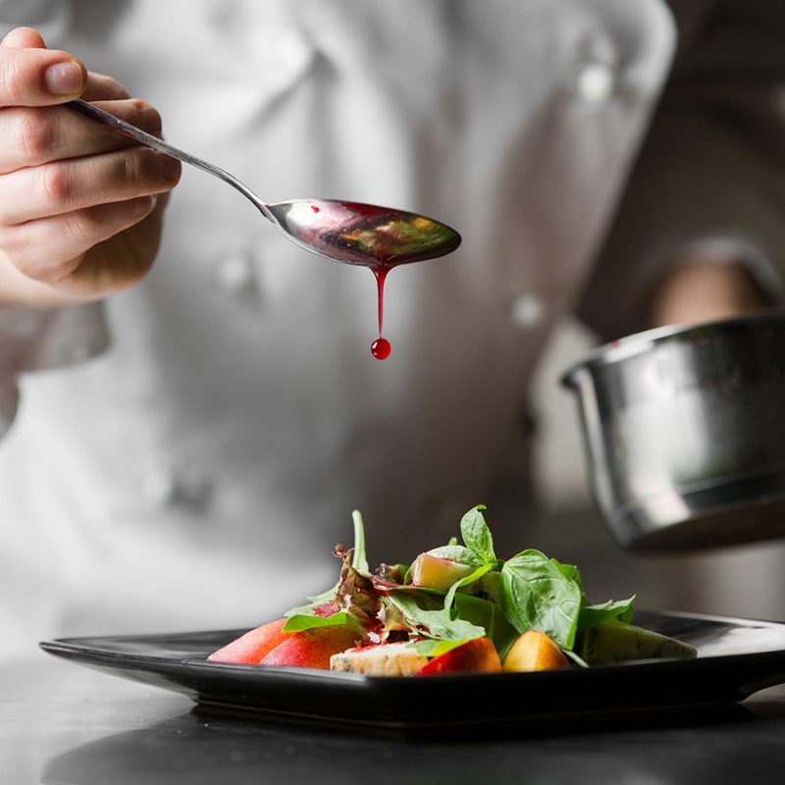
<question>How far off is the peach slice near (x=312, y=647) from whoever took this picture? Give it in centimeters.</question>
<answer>Maybe 54.2 cm.</answer>
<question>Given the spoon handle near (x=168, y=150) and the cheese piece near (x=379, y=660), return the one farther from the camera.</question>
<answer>The spoon handle is further.</answer>
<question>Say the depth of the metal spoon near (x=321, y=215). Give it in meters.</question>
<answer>It's 0.619 m away.</answer>
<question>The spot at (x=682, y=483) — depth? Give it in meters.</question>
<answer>About 0.749 m from the camera.</answer>
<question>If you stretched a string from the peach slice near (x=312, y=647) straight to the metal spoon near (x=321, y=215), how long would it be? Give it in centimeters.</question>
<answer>Straight line: 16.6 cm.</answer>
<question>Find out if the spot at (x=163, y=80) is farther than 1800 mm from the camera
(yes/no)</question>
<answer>No</answer>
